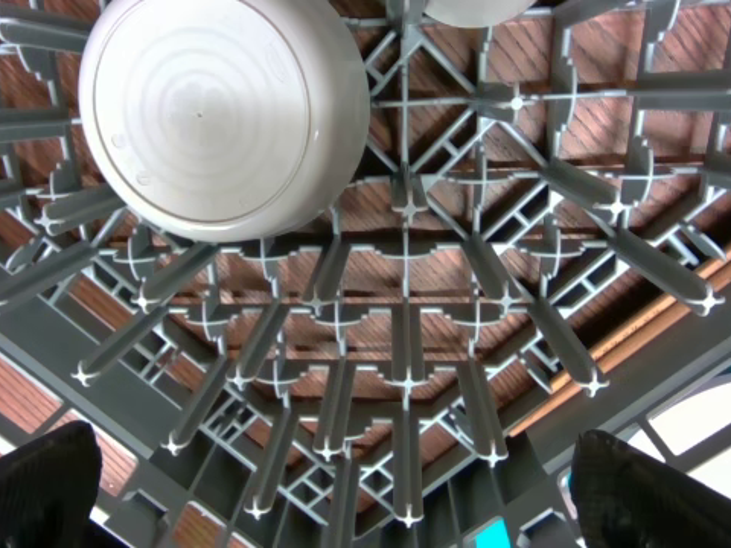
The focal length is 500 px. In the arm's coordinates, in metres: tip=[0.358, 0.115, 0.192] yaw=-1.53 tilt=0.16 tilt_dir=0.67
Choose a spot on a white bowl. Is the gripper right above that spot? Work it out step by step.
White bowl: pixel (226, 96)
Spot straight below the gripper: (369, 226)
Gap right in the image ≈ -0.048 m
Gap up in the image ≈ 0.066 m
Image right, in the arm's axes = (cos(yaw), sin(yaw)) = (cos(-1.53), sin(-1.53)) = (0.041, -0.999)
Image up, in the arm's axes = (-sin(yaw), cos(yaw)) = (0.999, 0.041)
Move = gap right × image right + gap up × image up = -0.048 × (0.041, -0.999) + 0.066 × (0.999, 0.041) = (0.064, 0.051) m
Target = tip + move = (0.358, 0.115) + (0.064, 0.051) = (0.422, 0.166) m
Length of the move = √(0.064² + 0.051²) = 0.082 m
Lined up (within 0.02 m)? 0.082 ≥ 0.02, so no
